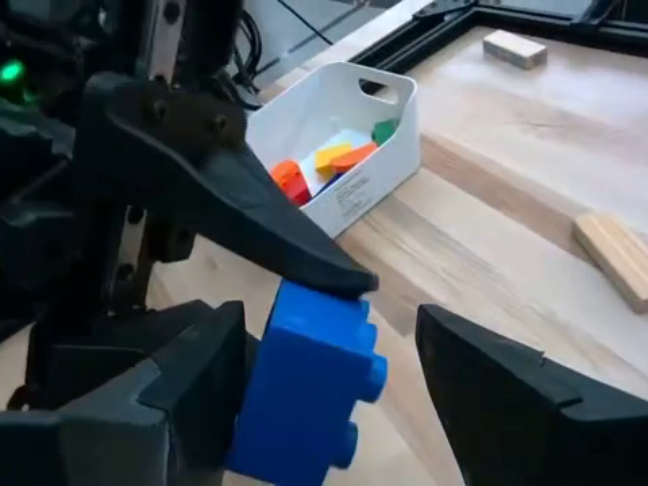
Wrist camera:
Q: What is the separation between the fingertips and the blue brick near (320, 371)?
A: 2.8 cm
